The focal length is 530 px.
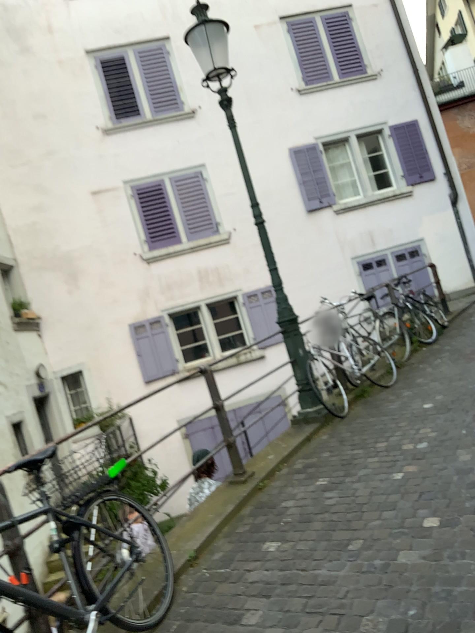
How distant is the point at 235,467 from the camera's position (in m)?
4.24

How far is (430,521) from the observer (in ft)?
9.17

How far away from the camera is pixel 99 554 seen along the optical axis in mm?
2572

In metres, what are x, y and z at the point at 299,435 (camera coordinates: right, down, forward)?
(0.57, 1.12, 4.95)

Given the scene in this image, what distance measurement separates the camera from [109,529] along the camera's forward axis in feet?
8.84

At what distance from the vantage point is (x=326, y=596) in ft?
8.01

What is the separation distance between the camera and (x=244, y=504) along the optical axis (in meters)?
3.72

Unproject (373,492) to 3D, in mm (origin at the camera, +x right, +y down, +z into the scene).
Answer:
(846, 1110, 3320)

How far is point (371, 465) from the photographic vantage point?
3768 millimetres

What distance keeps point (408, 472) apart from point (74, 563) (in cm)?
214

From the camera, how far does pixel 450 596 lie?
2.21 m

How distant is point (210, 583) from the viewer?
284 cm

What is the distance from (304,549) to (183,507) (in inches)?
50.6

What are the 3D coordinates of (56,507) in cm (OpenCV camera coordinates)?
(-85, 90, 248)
